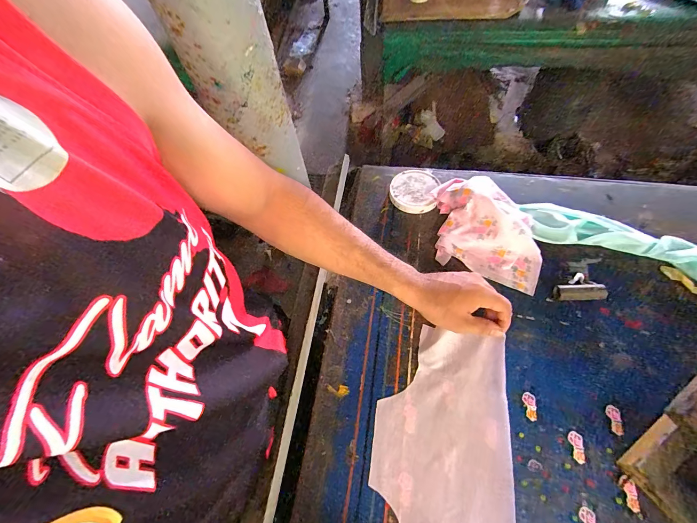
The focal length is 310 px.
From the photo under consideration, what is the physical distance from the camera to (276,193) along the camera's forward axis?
1.200 ft

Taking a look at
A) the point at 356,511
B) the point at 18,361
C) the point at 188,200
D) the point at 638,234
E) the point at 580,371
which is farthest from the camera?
the point at 638,234

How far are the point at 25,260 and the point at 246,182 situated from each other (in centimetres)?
21.6

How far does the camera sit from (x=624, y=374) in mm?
427

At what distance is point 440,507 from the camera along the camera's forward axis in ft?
1.203

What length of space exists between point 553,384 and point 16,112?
0.565 metres

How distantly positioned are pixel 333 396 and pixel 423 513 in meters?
0.166

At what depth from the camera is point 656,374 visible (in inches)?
16.67

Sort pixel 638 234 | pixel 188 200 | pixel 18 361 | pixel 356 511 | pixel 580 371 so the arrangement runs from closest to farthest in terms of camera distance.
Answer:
pixel 18 361 < pixel 188 200 < pixel 356 511 < pixel 580 371 < pixel 638 234

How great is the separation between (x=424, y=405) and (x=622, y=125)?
6.363 ft

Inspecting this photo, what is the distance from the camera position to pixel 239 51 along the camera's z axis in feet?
1.156

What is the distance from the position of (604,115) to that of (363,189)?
1.673 metres

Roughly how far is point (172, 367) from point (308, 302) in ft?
0.830

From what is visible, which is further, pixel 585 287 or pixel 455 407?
pixel 585 287

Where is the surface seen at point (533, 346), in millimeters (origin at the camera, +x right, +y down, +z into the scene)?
(265, 122, 446)

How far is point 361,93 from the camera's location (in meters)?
2.234

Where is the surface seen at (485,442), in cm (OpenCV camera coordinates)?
(17.3, 22.8, 39.3)

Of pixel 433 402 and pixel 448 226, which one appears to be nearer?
pixel 433 402

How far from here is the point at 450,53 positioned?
1038 millimetres

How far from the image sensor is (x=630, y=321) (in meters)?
0.463

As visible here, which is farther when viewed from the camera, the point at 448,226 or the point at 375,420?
the point at 448,226

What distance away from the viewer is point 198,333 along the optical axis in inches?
9.11

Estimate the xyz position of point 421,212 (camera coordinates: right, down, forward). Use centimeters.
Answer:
(13.1, -8.7, 55.9)
